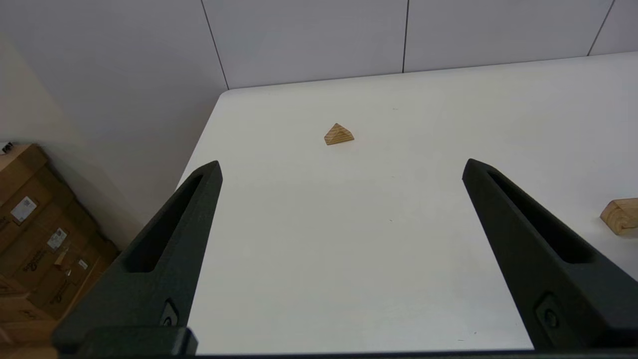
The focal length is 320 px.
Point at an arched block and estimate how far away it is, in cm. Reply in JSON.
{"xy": [620, 215], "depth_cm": 35.8}
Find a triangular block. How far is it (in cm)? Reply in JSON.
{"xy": [338, 134], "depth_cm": 54.5}
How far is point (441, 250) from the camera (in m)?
0.373
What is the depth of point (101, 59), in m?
0.675
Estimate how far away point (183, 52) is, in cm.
66.8
